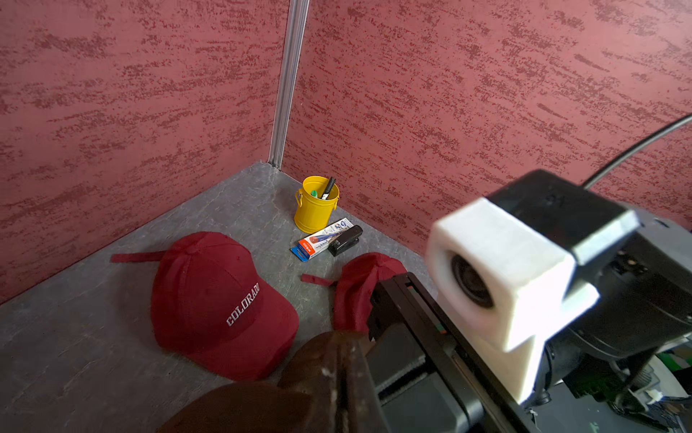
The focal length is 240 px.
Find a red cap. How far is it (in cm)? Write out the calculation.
Position in the image: (222, 319)
Endpoints: (157, 273), (293, 339)
Size in the image = √((293 − 157)² + (339 − 273)²) = 151 px
True size ≈ 24.4 cm
Distance = focal length × true size / size in the image = 240 × 24.4 / 151 = 38.8 cm
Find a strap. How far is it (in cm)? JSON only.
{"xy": [135, 257], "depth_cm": 46.1}
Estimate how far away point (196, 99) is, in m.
0.485
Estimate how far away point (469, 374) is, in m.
0.112
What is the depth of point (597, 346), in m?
0.129
